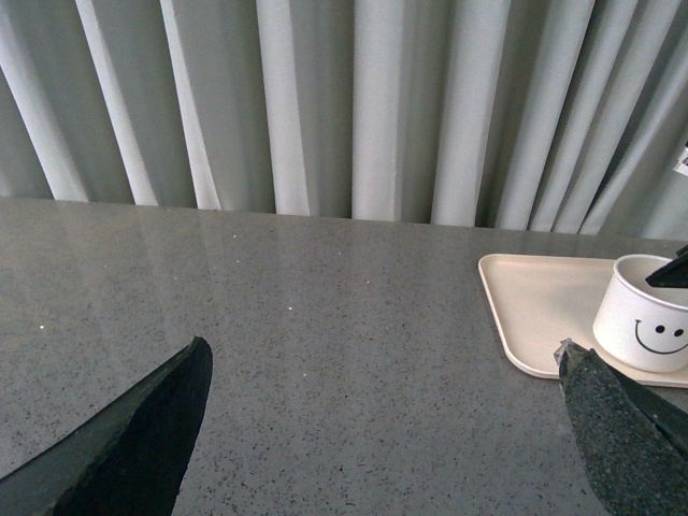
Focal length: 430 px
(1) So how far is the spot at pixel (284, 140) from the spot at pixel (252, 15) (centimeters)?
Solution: 17 centimeters
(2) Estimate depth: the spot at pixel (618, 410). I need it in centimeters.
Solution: 8 centimeters
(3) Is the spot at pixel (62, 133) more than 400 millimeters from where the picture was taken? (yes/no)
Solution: yes
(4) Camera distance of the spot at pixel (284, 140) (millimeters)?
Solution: 639 millimeters
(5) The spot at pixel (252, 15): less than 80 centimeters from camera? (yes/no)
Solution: yes
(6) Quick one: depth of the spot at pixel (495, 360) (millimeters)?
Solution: 429 millimeters
